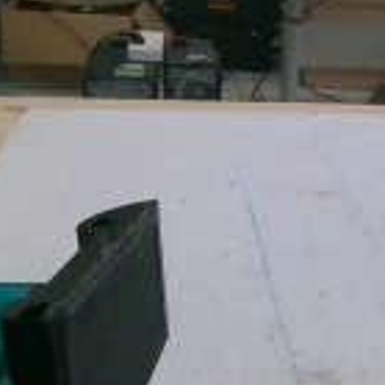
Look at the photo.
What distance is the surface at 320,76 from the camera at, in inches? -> 100.9 inches
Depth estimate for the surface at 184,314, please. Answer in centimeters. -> 22.7 centimeters
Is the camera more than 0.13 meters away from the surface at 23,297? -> No
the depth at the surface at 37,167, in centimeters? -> 34.4 centimeters
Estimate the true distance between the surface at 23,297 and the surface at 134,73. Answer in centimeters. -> 146.2 centimeters
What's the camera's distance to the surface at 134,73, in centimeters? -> 150.3 centimeters
